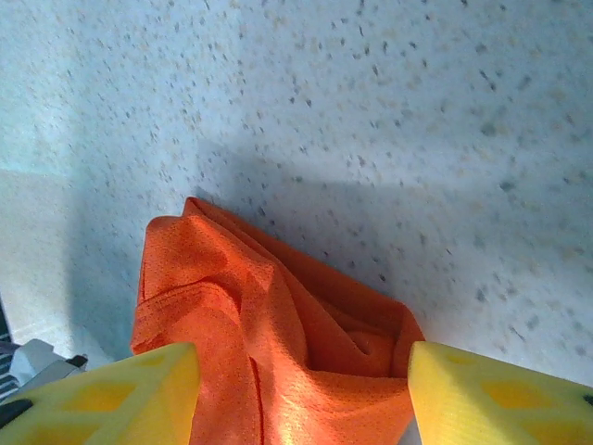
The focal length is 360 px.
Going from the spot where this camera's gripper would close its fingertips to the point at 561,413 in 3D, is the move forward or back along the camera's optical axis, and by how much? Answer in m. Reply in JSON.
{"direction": "back", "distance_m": 0.034}

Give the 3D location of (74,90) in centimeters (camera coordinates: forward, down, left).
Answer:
(26.2, -9.9, 16.3)

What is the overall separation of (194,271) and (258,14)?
11.0 centimetres

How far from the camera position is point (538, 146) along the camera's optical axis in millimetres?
99

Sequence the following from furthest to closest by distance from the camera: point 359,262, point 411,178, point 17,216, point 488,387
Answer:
point 17,216
point 359,262
point 411,178
point 488,387

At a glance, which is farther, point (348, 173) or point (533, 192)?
point (348, 173)

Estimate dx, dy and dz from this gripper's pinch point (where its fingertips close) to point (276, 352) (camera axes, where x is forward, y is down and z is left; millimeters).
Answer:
(23, 6, 8)

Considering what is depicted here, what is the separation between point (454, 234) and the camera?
11.8 cm

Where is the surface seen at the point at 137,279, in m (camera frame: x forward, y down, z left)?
(0.266, 0.039, 0.118)

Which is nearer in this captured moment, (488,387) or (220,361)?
(488,387)

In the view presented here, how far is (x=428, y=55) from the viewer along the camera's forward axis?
11.1cm

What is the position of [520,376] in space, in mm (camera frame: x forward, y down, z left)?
(70, 30, -44)

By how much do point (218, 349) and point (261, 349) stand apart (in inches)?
1.73

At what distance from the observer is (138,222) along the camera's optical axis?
24.6cm

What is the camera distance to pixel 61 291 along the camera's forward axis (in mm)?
387

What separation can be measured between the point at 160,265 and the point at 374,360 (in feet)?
0.32

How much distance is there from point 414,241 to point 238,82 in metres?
0.10

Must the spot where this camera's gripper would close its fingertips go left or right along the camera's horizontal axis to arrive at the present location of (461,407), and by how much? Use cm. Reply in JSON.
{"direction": "right", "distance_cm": 2.8}

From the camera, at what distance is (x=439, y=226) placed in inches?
4.76

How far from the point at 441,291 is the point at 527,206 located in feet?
0.13

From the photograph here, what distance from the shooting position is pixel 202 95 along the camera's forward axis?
0.584 ft

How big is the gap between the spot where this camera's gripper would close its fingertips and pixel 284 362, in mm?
23

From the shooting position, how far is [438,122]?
0.373 ft

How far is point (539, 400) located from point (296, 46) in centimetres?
13.2

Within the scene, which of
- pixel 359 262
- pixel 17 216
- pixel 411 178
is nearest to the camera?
pixel 411 178

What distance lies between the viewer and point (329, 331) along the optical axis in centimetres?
11.9

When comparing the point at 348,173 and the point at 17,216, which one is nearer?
the point at 348,173
